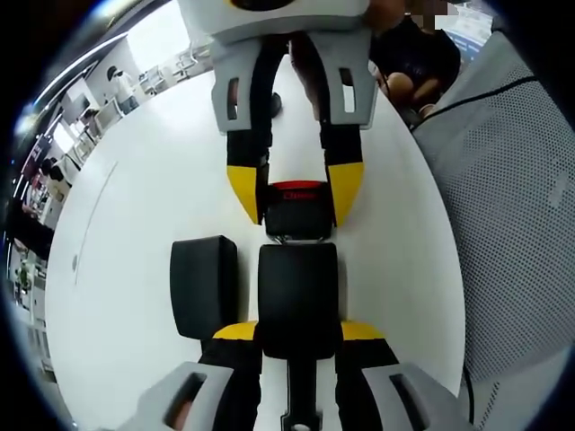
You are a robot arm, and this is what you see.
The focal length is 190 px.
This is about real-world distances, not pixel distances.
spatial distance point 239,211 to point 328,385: 160mm
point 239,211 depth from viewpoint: 164mm
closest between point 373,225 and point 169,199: Point 373,225
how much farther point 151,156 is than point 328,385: 123mm
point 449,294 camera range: 117mm
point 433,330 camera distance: 108mm
